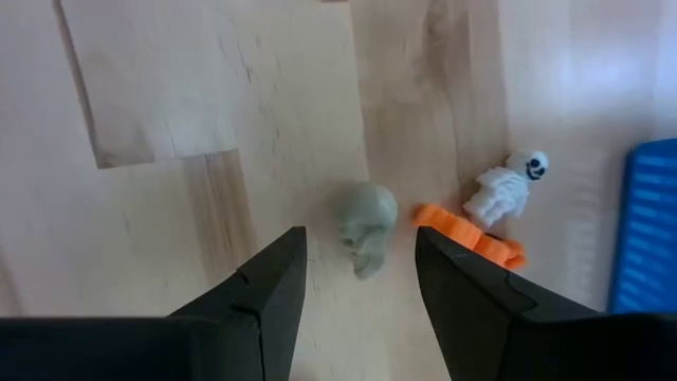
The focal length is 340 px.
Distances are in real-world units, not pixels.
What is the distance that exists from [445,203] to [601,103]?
8.1 cm

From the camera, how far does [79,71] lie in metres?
0.102

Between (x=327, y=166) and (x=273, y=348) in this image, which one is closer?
(x=273, y=348)

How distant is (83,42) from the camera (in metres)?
0.101

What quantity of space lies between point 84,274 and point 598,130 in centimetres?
20.4

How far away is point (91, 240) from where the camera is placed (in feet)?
0.361

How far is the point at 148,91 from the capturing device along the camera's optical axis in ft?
0.349

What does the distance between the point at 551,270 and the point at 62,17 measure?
0.202 meters

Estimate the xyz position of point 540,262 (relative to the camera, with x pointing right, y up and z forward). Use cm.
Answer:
(9.0, -3.2, 15.0)

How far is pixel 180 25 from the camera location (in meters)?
0.105

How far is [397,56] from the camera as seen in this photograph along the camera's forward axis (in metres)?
0.121

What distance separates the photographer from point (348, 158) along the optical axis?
0.124 metres

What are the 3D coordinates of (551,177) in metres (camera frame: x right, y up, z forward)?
(0.091, 0.005, 0.144)

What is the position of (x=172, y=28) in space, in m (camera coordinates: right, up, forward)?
(-0.050, 0.049, 0.105)

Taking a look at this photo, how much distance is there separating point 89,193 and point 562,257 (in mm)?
187

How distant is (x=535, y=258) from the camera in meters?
0.149

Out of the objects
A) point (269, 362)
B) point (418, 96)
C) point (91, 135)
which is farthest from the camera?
point (418, 96)

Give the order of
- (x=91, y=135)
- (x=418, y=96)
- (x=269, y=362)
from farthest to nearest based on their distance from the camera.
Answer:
1. (x=418, y=96)
2. (x=91, y=135)
3. (x=269, y=362)

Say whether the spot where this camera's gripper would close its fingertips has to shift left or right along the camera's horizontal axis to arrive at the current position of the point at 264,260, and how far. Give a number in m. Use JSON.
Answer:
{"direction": "left", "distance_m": 0.027}

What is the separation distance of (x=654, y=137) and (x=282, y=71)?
16.5 cm

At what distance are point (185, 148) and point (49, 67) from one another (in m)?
0.043

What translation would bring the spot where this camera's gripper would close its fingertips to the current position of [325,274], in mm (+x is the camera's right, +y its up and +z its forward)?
(-15, -14, 20)

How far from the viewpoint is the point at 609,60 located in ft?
0.462

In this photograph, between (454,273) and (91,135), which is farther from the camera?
(91,135)

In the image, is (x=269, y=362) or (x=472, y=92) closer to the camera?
(x=269, y=362)

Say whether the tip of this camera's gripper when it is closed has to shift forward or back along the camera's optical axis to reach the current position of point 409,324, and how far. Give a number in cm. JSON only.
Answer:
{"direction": "forward", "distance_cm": 3.2}

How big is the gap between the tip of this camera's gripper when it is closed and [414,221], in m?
0.030
